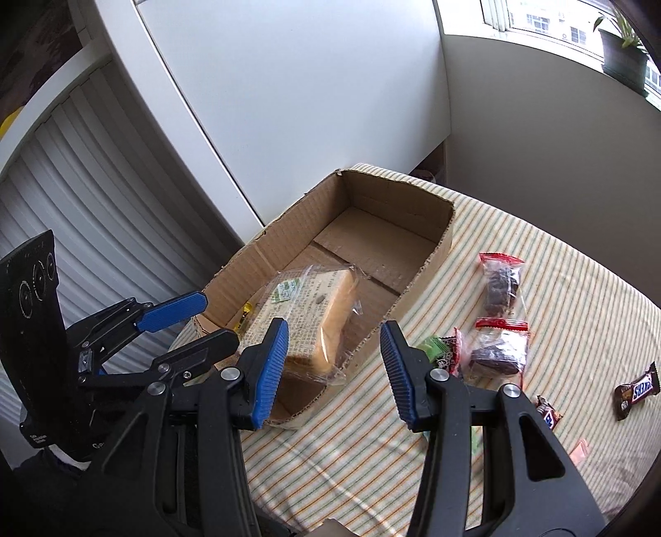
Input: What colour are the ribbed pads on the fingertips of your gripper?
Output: Blue.
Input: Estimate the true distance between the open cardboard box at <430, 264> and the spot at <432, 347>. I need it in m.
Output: 0.071
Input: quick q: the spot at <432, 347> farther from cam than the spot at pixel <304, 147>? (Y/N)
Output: N
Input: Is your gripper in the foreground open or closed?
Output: It is open.
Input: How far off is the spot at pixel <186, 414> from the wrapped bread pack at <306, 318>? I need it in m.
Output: 0.123
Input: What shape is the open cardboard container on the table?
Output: It is rectangular.
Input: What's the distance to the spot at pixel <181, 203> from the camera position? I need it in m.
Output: 0.355
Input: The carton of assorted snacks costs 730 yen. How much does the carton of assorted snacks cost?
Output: The carton of assorted snacks costs 730 yen.
